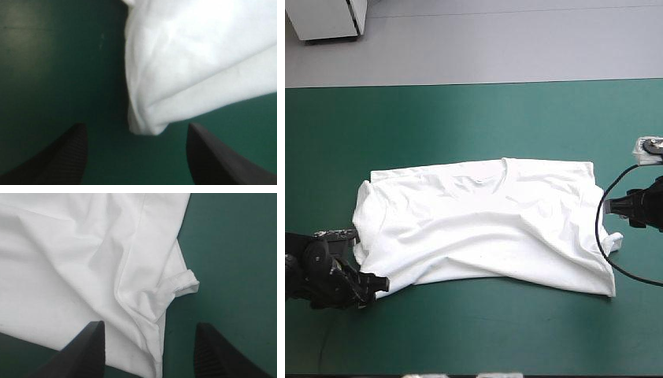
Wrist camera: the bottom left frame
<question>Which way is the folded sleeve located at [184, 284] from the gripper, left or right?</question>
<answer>right</answer>
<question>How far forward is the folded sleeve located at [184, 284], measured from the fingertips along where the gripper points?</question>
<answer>approximately 17.5cm</answer>
